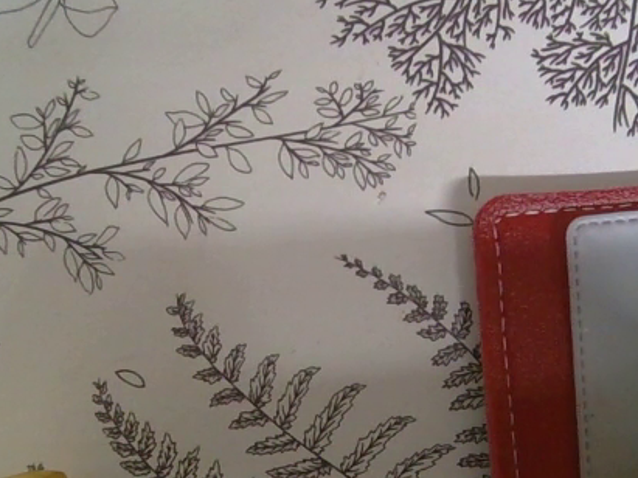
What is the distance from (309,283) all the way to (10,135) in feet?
0.18

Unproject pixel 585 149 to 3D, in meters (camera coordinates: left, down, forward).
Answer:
(-0.044, -0.015, 0.099)

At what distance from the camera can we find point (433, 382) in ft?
0.32

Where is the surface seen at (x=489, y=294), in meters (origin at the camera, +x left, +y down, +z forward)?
(-0.027, 0.009, 0.092)

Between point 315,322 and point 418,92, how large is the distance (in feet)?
0.14

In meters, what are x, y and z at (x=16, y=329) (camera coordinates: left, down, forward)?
(0.051, 0.015, 0.104)

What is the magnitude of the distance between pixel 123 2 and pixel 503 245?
0.07 meters

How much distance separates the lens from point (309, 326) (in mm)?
100

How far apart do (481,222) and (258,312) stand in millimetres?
39

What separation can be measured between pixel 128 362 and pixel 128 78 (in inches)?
1.87

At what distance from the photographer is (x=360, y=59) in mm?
102

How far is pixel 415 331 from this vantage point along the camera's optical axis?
0.10m

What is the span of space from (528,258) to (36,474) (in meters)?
0.08

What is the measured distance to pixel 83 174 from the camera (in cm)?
10.4

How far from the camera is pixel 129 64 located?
0.10m

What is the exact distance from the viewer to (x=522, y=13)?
3.95 inches

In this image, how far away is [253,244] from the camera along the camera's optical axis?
0.333ft

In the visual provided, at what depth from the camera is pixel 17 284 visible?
0.341 feet
